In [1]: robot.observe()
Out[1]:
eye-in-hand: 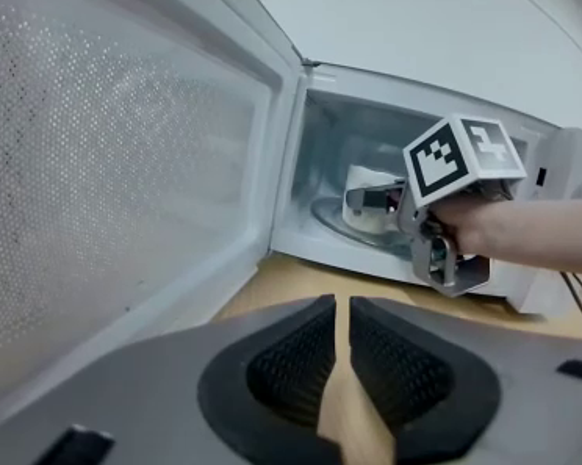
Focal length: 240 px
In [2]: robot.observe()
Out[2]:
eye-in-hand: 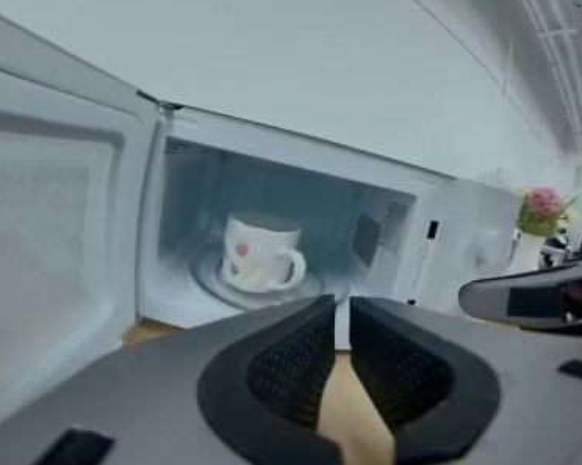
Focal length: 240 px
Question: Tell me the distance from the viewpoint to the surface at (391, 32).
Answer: ~87cm

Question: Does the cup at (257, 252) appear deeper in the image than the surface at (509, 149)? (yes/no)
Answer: no

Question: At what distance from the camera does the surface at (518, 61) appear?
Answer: ~130cm

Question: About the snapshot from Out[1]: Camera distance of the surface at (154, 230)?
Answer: ~14cm

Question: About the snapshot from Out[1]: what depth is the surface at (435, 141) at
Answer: ~17cm

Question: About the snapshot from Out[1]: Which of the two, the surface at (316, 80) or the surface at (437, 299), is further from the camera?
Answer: the surface at (437, 299)

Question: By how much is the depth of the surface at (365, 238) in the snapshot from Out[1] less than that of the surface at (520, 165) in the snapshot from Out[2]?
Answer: 144cm

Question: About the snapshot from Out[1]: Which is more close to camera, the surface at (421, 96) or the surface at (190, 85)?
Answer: the surface at (190, 85)

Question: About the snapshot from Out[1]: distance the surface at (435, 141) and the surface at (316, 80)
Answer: ~15cm

